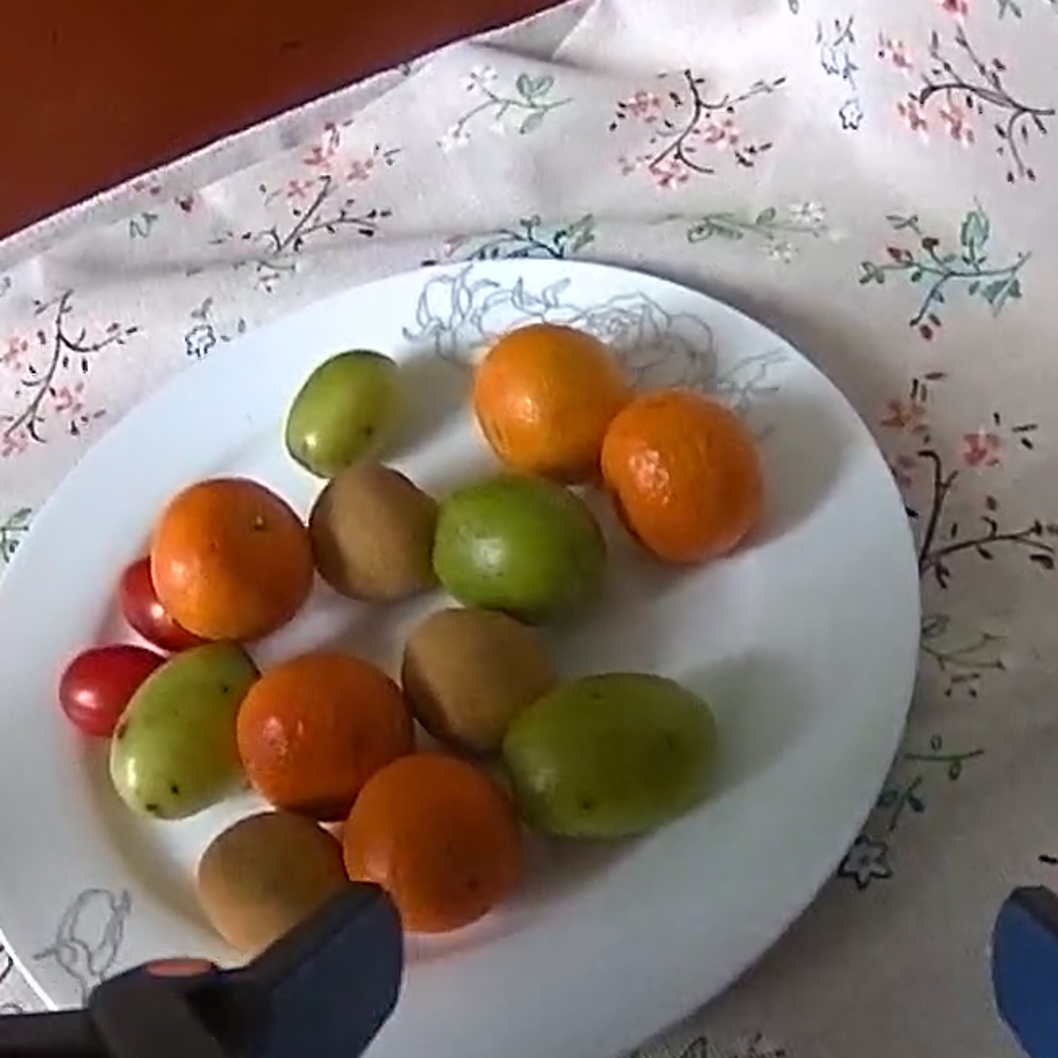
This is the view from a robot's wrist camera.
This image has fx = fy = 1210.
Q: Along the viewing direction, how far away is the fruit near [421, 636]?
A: Roughly 21.3 cm.
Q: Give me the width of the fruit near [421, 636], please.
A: roughly 2.4 cm
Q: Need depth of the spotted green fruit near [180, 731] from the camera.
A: Roughly 20.8 cm from the viewpoint.
